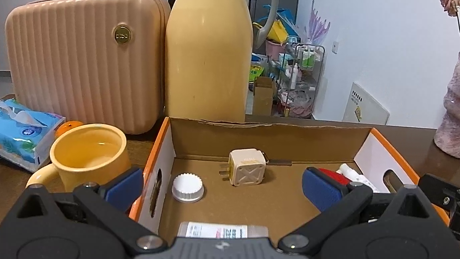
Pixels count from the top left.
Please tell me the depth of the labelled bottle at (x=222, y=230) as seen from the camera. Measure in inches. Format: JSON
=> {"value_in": 8.2}
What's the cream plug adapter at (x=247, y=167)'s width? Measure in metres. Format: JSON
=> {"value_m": 0.050}
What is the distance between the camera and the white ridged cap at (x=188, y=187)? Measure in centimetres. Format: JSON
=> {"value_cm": 29.3}
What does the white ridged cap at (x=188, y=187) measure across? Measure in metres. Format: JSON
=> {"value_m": 0.039}
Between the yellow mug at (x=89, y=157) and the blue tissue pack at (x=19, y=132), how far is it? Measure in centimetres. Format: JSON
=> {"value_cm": 12.4}
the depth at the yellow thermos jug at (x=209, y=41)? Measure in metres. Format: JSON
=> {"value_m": 0.335}
